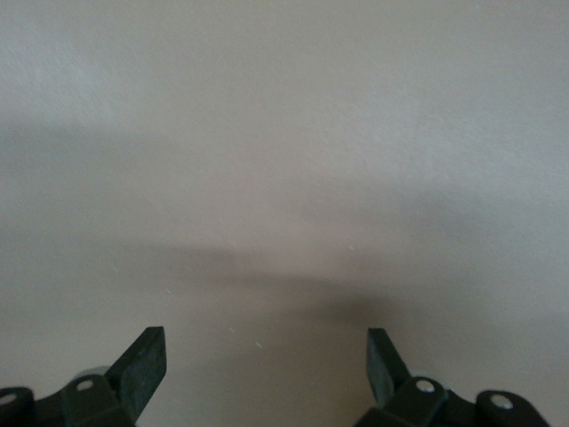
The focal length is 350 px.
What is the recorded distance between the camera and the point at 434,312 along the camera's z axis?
0.957 feet

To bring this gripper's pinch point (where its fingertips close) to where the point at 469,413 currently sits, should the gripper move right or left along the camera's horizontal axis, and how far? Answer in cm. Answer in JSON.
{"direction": "right", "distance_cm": 6.3}

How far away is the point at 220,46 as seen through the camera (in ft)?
0.764

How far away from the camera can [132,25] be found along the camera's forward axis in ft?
0.738

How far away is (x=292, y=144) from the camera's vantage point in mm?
251

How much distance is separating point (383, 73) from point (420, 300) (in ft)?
0.600

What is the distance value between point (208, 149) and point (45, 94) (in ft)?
0.368

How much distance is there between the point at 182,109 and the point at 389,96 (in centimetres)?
14.9

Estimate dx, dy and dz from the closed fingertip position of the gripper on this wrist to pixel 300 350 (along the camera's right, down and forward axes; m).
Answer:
(0.021, 0.049, 0.123)

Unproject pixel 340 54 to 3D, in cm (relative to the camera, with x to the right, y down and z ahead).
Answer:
(3.8, -11.4, 24.1)

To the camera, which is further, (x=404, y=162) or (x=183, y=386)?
(x=183, y=386)

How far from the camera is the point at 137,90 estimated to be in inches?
9.20

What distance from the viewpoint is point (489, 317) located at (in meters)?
0.298

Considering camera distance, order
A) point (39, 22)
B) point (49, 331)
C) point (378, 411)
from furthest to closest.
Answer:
point (49, 331) > point (39, 22) > point (378, 411)

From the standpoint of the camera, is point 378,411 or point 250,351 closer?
point 378,411

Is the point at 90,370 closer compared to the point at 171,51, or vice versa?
the point at 171,51

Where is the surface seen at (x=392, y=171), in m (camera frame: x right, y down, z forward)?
(0.080, -0.035, 0.262)

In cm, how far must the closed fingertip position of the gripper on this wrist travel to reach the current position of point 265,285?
10.8

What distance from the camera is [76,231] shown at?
25.0cm

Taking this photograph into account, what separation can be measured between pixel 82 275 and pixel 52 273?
0.85 inches

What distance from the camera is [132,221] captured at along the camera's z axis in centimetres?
25.2

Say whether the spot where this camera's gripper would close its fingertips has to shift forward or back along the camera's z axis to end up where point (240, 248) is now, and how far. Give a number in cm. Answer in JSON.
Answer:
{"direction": "forward", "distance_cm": 10.0}

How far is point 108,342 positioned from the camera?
10.63 inches

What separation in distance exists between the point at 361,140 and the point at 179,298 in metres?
0.184

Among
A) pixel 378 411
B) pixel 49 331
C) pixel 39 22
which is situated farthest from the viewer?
pixel 49 331

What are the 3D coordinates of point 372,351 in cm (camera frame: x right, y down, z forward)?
(3.4, 5.4, 13.8)

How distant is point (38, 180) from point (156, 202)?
8.2cm
